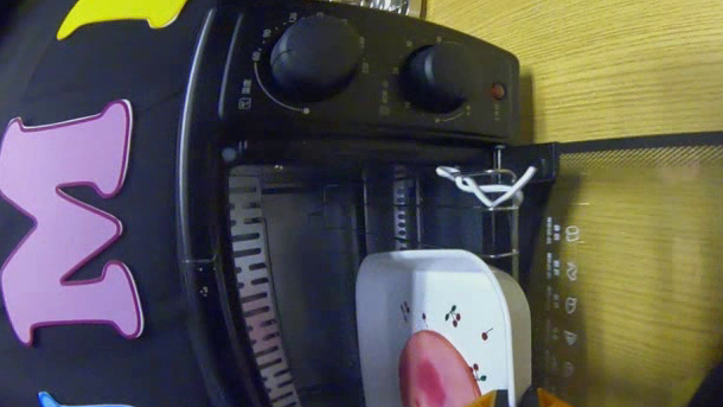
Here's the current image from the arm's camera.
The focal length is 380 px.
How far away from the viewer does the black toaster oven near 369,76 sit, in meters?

0.162 m.

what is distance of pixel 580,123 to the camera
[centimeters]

16.8 cm.

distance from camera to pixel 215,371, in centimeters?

15.6 cm.

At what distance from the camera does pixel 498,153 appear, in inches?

7.5 in.

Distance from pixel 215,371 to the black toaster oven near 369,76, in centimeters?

16.7 cm.

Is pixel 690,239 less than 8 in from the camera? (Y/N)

Y.

